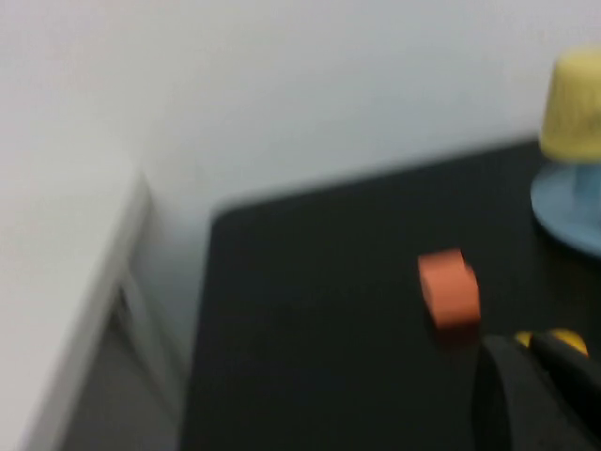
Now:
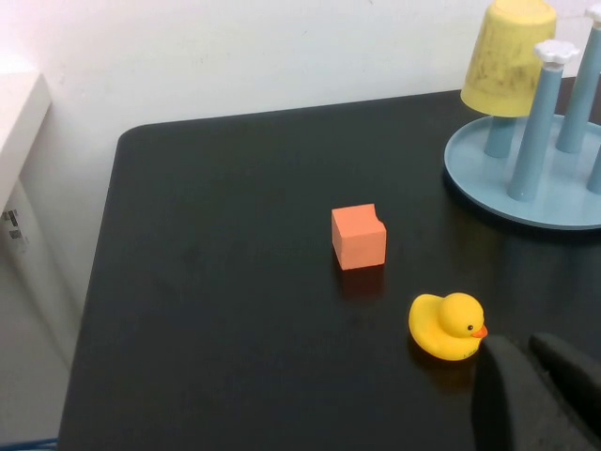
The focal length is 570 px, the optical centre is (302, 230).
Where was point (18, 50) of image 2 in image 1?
[119, 143]
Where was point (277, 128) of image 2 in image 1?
[357, 187]
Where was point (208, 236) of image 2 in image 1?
[300, 299]
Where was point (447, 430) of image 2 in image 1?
out of view
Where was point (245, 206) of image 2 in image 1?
[333, 267]
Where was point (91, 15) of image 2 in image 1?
[180, 105]
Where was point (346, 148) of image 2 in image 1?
[427, 201]
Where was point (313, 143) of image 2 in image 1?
[393, 198]
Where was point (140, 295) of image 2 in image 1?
[241, 362]
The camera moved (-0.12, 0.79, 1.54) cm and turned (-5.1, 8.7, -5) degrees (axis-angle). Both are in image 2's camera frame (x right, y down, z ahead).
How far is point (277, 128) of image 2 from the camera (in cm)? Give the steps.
Same point in image 1: (357, 187)
Lens distortion: small
Corrected for the turn = (357, 187) rotated by (5.1, -8.7, 5) degrees = (276, 137)
Parallax in y = 137 - 128 = 9 px, too small to triangulate
Depth ~ 66.8 cm
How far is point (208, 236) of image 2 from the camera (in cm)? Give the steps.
Same point in image 1: (300, 299)
Lens distortion: small
Corrected for the turn = (300, 299) rotated by (5.1, -8.7, 5) degrees = (209, 244)
Parallax in y = 244 - 236 = 8 px, too small to triangulate
Depth ~ 51.7 cm
